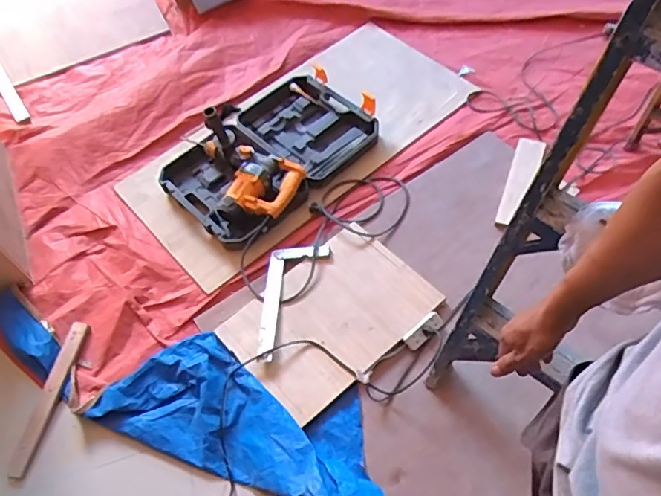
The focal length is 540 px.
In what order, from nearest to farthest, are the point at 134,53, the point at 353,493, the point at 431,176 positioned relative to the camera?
the point at 353,493 < the point at 431,176 < the point at 134,53

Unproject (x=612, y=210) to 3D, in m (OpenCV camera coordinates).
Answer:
(0.428, -0.057, 0.820)

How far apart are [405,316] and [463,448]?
0.338m

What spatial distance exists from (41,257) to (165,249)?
1.206 feet

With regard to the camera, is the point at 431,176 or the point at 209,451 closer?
the point at 209,451

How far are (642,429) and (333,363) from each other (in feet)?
3.392

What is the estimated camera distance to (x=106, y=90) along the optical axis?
76.34 inches

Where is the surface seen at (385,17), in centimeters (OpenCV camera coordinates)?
(20.4, -85.0, 206.3)

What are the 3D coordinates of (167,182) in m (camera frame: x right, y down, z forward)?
(-0.474, -0.188, 1.607)

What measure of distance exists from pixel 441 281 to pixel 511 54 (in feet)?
2.938

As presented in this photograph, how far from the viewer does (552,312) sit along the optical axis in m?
0.591

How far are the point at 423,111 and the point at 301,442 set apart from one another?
108.0 cm

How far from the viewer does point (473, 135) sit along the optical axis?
5.529ft

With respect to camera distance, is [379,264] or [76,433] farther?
[379,264]

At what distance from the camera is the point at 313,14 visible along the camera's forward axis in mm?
2101

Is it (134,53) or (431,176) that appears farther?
(134,53)

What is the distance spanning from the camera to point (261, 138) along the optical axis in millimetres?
1713

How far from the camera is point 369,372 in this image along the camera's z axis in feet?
4.105

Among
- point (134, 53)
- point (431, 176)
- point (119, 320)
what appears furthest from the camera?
point (134, 53)

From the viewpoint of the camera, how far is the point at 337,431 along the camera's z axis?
4.052 feet

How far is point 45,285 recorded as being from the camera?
1.523 metres

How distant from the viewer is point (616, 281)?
541 mm

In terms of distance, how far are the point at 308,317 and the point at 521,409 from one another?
0.551 metres
